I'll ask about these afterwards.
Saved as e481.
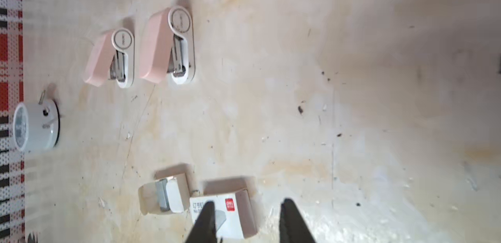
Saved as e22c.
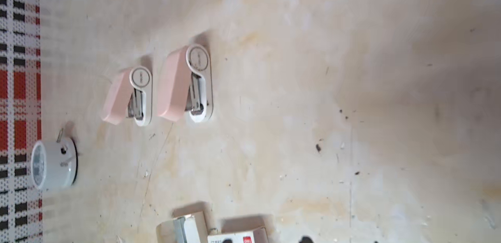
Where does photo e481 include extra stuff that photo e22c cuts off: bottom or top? bottom
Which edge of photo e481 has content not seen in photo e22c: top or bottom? bottom
